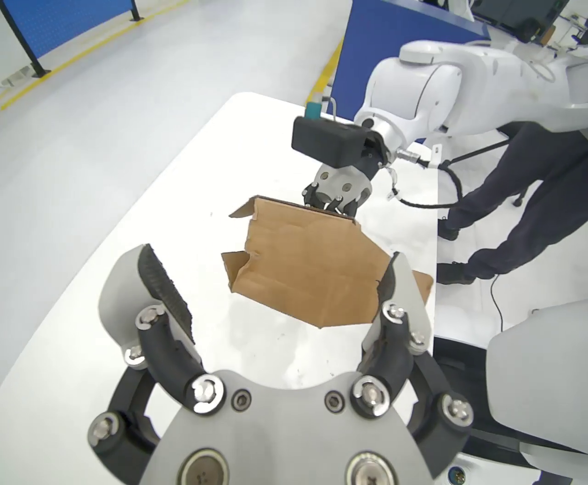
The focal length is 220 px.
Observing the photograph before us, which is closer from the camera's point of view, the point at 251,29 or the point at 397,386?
the point at 397,386

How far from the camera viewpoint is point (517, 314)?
1.10m

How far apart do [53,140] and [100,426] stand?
222.1 cm

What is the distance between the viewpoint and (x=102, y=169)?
132.7cm

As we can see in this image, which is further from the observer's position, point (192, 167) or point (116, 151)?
point (116, 151)

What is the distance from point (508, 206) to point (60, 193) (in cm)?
292.9

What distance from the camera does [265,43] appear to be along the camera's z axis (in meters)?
2.33

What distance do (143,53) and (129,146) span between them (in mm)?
1457

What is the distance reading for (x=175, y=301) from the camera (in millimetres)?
96

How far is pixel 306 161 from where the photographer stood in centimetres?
52.1

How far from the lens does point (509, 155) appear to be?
2.514 ft

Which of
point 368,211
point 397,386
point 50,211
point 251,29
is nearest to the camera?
point 397,386

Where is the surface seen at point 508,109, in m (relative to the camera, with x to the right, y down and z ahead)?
(0.312, -0.193, 0.278)

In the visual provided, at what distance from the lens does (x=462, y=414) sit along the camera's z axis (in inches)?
2.47

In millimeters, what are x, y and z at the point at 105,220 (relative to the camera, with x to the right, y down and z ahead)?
(-991, -147, 1165)

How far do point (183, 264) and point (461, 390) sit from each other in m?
0.91

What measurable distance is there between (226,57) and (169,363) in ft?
9.43

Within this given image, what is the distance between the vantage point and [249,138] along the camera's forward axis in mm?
542

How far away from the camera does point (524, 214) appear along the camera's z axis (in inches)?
31.08

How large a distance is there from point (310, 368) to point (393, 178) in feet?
0.96

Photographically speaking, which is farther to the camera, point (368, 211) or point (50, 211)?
point (50, 211)

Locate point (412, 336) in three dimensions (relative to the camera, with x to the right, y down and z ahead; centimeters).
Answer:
(4.8, 3.4, 8.2)

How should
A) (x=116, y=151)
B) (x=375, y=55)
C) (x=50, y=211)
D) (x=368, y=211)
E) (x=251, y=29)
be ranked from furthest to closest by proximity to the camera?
(x=251, y=29)
(x=116, y=151)
(x=50, y=211)
(x=375, y=55)
(x=368, y=211)
